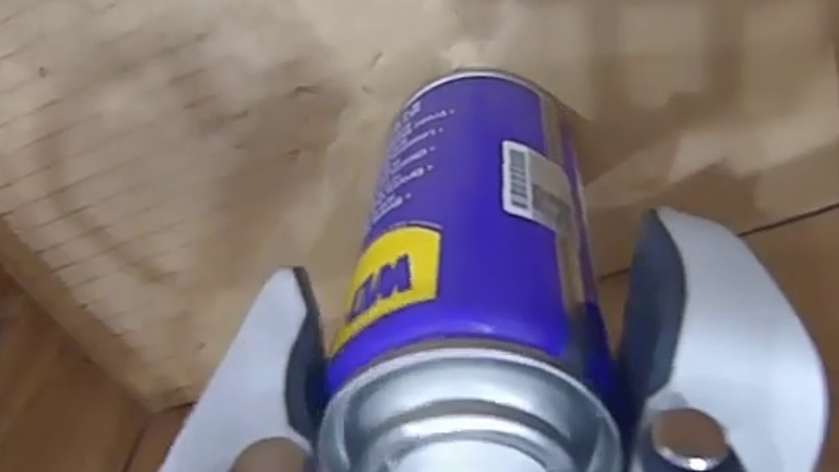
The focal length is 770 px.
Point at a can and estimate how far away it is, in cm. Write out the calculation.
Position in the image: (467, 433)
Endpoints: (326, 375), (606, 339)
Apparent size = sqrt((606 - 326)**2 + (375 - 339)**2) = 282 px
Real size ~ 3.9 cm
Distance from the camera = focal length * real size / apparent size = 770 * 3.9 / 282 = 10.6 cm
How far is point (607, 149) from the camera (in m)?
0.188
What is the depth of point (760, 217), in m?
0.202
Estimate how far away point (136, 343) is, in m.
0.221
